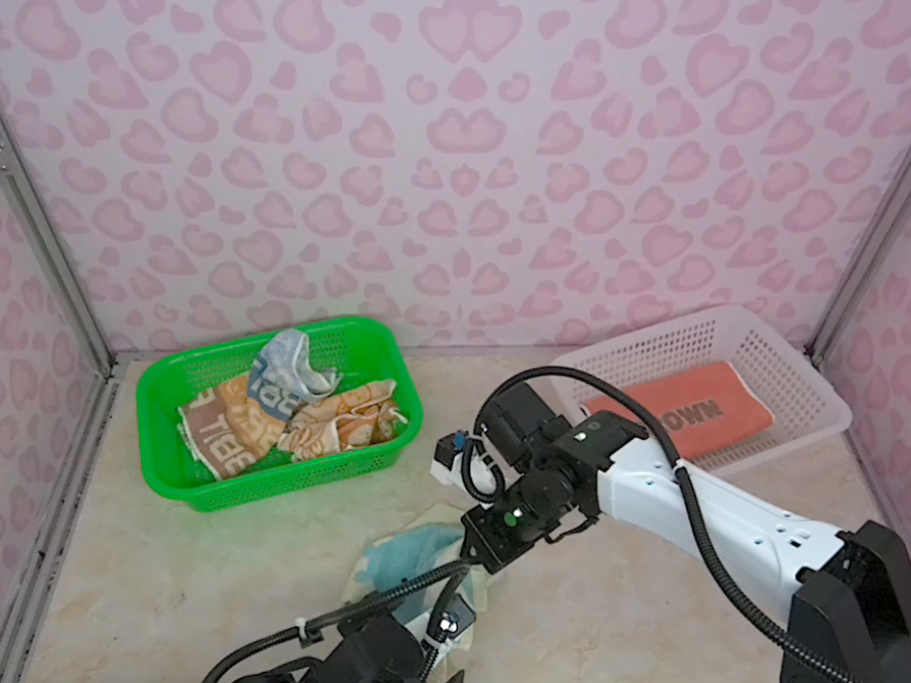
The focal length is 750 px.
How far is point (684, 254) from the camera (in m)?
1.13
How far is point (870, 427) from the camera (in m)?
1.15
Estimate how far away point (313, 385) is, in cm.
111.1
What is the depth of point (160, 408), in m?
1.09
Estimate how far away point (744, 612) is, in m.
0.47
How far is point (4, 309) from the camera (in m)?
1.01
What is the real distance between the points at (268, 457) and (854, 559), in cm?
77.8
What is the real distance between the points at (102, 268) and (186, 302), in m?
0.13
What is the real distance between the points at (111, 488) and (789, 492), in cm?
95.9
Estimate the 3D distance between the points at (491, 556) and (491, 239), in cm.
53.8
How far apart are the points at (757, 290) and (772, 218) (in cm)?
13.6
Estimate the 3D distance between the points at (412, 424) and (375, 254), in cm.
27.9
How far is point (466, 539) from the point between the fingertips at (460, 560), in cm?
11.1
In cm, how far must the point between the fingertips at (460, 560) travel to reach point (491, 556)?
12.0
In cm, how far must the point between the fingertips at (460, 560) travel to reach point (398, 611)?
14.0
